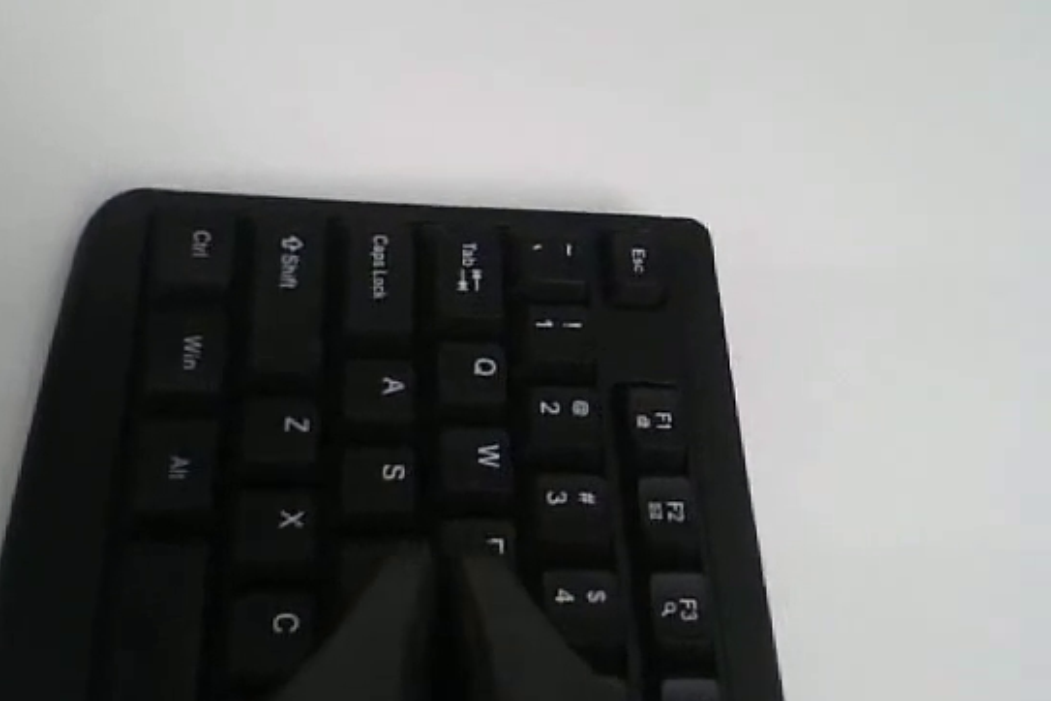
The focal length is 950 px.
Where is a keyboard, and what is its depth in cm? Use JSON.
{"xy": [297, 388], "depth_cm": 19.2}
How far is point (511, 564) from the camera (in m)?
0.178
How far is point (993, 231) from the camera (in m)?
0.257
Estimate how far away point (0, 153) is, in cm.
22.2
